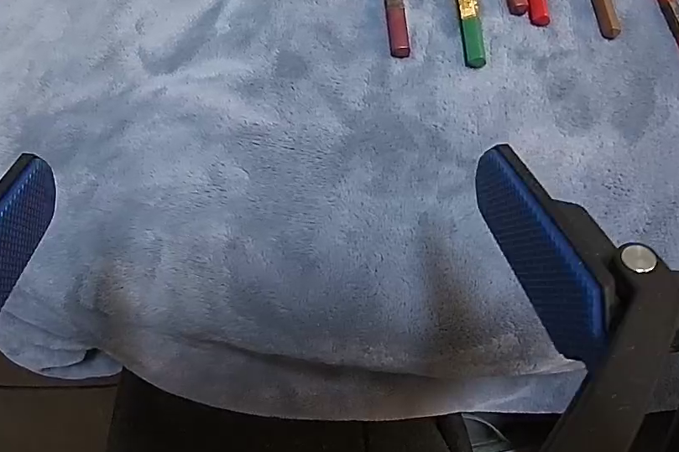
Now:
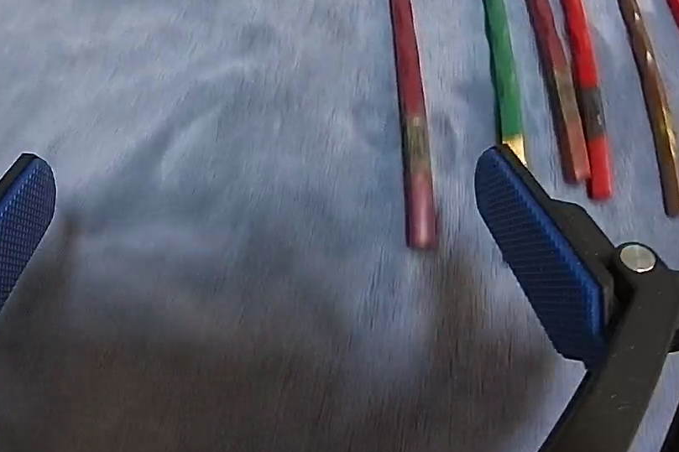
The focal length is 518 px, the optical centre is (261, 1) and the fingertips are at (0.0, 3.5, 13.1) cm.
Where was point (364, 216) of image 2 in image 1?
[359, 38]
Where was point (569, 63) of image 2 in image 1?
out of view
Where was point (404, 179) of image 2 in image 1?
[385, 12]
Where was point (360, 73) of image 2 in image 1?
out of view
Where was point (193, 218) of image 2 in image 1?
[240, 47]
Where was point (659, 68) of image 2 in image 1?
out of view
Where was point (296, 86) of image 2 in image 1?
out of view
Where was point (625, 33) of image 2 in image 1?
out of view
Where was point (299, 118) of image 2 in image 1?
out of view
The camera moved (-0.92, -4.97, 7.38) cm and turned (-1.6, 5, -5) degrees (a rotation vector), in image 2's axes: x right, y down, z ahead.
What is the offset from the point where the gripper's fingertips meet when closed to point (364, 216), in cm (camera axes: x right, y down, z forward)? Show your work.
Same point in image 1: (359, 38)
Lens distortion: too large to triangulate
Depth by eye ≈ 13.6 cm
Right of the camera ≈ 2.9 cm
Down from the camera ≈ 6.1 cm
Offset = (right, down, depth) − fingertips = (2.9, 6.1, 13.6) − (0.0, 3.5, 13.1) = (2.9, 2.6, 0.5) cm
Would closing now pinch that exact spot? no
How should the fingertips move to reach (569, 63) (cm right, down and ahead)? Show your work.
Same point in image 1: out of view, so can't triangulate
Depth by eye ≈ 16.1 cm
Right of the camera ≈ 11.1 cm
Down from the camera ≈ 2.2 cm
Offset = (right, down, depth) − fingertips = (11.1, 2.2, 16.1) − (0.0, 3.5, 13.1) = (11.1, -1.3, 3.0) cm
Would closing now pinch that exact spot? no
